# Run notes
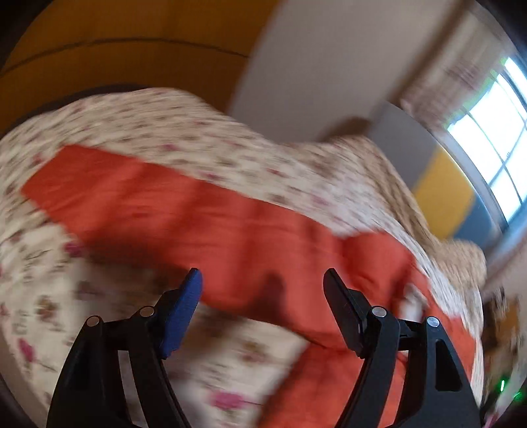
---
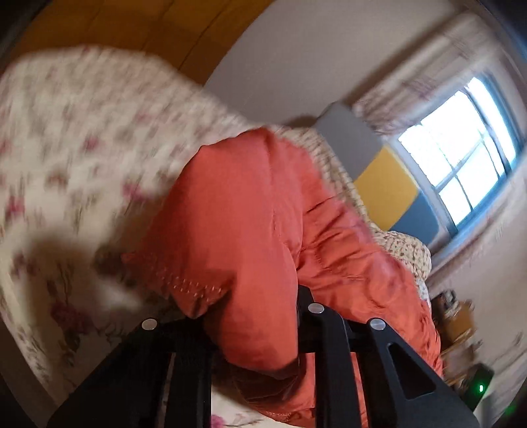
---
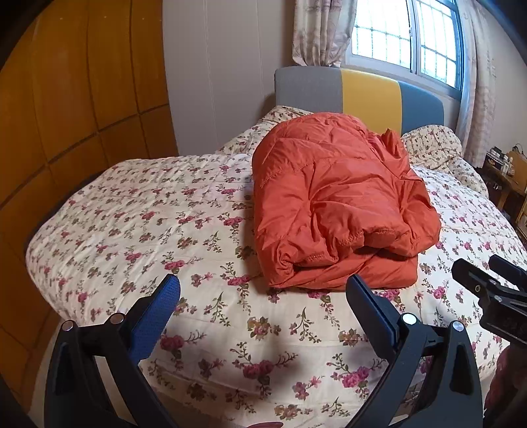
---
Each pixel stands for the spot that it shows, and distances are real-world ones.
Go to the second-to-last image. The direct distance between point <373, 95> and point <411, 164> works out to 62.5 centimetres.
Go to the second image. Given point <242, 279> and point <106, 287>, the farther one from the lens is point <106, 287>.
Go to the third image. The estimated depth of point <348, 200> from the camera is 20.9 centimetres.
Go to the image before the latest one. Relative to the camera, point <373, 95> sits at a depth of 95.6 centimetres.
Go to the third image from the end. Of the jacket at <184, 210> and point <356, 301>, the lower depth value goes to point <356, 301>.
